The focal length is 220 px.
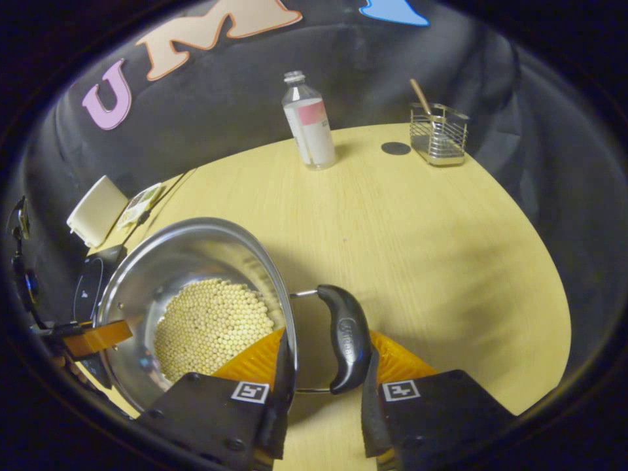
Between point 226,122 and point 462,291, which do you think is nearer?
point 462,291

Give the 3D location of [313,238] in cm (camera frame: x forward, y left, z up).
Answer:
(24.1, 0.0, -0.4)

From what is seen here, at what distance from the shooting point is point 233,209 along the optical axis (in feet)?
1.035

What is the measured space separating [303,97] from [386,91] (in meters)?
0.236

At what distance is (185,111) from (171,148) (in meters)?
0.133

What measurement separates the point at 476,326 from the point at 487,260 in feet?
0.262

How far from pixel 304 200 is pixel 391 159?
0.543ft

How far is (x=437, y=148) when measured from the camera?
0.825 ft

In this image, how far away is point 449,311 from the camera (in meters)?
0.148

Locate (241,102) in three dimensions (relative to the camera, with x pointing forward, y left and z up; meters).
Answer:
(0.346, 0.162, 0.329)

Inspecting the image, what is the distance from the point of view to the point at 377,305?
0.173 meters

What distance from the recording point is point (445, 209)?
0.218 meters

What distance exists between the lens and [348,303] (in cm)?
11.6

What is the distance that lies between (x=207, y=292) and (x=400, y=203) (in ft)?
0.878

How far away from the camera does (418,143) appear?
289 millimetres

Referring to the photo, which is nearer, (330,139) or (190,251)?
(190,251)

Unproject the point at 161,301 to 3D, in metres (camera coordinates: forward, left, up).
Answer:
(0.216, 0.210, -0.099)

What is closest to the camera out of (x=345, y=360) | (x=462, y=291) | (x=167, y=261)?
(x=345, y=360)

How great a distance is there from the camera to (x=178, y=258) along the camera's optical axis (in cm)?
21.0

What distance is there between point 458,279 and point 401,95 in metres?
0.436

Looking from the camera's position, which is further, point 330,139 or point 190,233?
point 330,139

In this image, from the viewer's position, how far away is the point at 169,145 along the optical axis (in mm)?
409

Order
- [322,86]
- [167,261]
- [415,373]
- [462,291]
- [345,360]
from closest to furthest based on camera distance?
1. [415,373]
2. [345,360]
3. [462,291]
4. [167,261]
5. [322,86]
